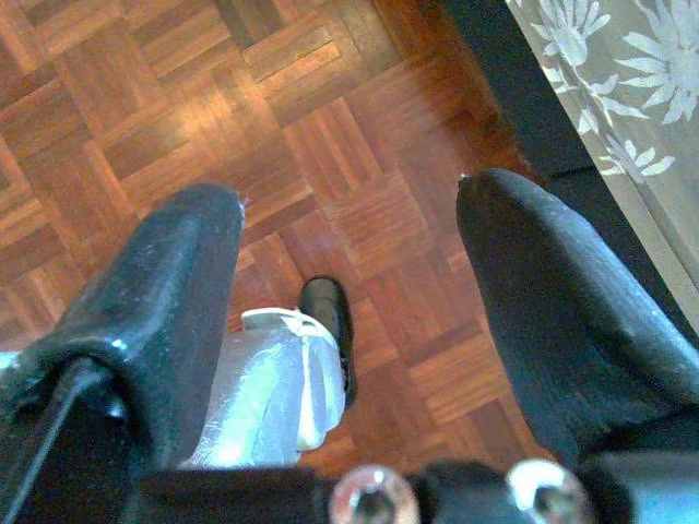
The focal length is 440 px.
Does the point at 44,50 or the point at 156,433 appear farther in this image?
the point at 44,50

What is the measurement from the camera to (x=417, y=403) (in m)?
0.680

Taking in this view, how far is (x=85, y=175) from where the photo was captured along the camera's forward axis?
0.677 metres

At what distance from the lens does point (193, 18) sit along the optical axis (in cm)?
65.2

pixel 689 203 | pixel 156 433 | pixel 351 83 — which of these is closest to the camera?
pixel 156 433

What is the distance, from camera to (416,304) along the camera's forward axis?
26.40 inches

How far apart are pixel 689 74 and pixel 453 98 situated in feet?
1.154

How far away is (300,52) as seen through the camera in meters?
0.647

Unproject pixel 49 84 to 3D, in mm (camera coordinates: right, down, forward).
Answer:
(-459, -262, 671)

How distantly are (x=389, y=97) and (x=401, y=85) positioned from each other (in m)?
0.024

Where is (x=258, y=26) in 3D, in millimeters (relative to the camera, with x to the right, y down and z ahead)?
(-134, -339, 648)

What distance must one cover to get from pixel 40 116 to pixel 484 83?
2.209 feet

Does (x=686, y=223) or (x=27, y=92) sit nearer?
(x=686, y=223)

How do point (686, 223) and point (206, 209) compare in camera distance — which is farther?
point (686, 223)

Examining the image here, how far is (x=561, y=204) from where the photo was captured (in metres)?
0.075

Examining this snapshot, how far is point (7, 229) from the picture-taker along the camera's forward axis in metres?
0.689

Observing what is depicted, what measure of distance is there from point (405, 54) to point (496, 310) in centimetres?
63.7

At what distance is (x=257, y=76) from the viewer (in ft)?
2.143

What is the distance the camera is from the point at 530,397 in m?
0.072

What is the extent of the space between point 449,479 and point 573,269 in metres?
0.034

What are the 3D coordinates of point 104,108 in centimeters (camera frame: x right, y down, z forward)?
(-37.4, -22.5, 66.8)

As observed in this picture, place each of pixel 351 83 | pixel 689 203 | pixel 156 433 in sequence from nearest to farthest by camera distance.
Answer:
1. pixel 156 433
2. pixel 689 203
3. pixel 351 83

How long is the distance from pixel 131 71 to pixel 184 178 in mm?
179
